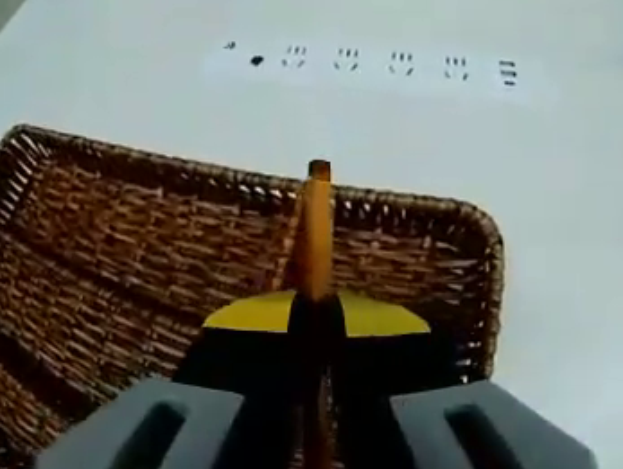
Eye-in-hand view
closer to viewer the wicker tray at pixel 72,270 vs the utensil at pixel 311,225 - The utensil.
further back: the point at 338,159 or the point at 361,281 - The point at 338,159.
depth reading for the point at 105,225 - 242 mm.
the point at 555,148 depth estimate - 220 mm.
distance camera to the point at 99,234 - 239 mm.
the point at 38,144 observed depth - 250 mm.
